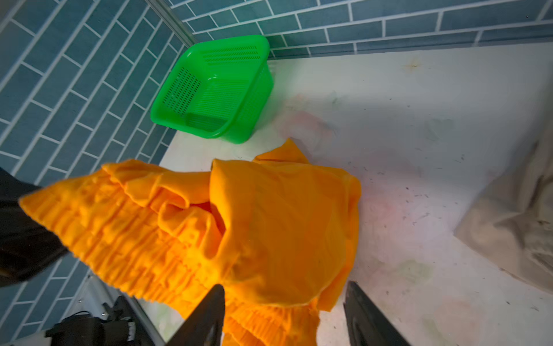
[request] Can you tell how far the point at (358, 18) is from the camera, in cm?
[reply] 40.1 cm.
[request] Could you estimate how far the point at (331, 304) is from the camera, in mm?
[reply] 254 mm.
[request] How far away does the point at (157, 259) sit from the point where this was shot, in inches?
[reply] 4.9 in.
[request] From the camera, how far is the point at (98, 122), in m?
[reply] 0.550 m.
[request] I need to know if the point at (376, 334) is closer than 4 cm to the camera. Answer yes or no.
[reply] No.
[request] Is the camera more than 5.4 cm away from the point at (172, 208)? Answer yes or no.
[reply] Yes.
